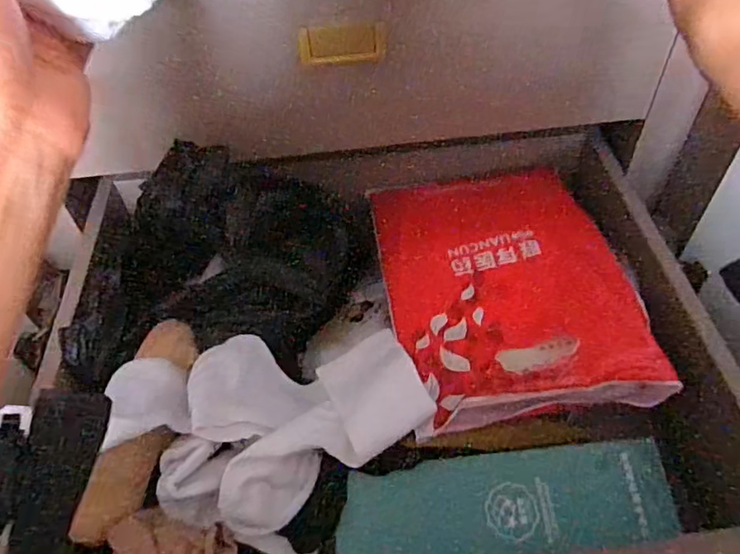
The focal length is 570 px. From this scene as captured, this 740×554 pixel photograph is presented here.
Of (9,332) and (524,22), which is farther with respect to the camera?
(524,22)

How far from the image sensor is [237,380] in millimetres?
515

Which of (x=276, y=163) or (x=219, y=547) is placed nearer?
(x=219, y=547)

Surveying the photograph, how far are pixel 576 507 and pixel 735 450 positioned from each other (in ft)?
0.419

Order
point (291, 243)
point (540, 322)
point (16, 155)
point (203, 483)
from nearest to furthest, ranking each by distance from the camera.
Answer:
point (16, 155), point (203, 483), point (540, 322), point (291, 243)

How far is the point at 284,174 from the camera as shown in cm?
57.2

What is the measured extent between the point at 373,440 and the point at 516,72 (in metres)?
0.377

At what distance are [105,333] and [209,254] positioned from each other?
4.55 inches

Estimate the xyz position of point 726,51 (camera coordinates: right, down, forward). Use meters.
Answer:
(0.163, -0.104, 0.254)

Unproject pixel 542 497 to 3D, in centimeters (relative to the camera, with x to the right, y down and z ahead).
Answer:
(14.0, 17.7, 47.6)

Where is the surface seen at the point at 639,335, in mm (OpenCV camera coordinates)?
(229, 48, 490)

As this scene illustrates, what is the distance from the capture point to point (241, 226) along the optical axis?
56.9cm

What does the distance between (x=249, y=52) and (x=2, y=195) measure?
0.356 meters

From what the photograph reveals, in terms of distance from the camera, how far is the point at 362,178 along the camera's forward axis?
1.943 ft

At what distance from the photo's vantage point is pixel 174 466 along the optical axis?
469 millimetres

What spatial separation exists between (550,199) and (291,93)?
28.5cm

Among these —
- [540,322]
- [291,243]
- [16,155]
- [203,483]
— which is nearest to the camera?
[16,155]

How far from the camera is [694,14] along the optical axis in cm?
26.1

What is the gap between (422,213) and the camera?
0.596m

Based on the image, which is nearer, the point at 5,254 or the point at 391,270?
the point at 5,254

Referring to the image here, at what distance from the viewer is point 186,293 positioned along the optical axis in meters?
0.557

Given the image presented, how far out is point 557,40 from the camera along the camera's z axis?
1.775 ft

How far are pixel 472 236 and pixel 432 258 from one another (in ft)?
0.157
